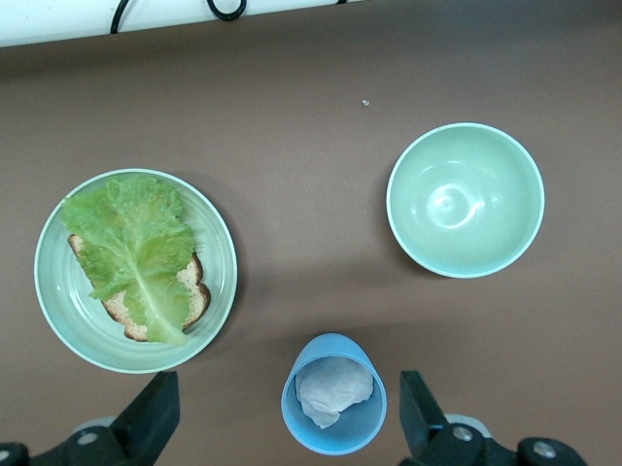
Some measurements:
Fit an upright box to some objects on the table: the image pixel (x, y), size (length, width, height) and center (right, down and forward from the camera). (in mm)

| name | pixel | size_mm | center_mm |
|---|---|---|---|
| blue plastic cup | [359, 424] | [82, 81, 88] | [20, 135, 338] |
| light green bowl | [466, 199] | [132, 130, 52] | [137, -29, 352] |

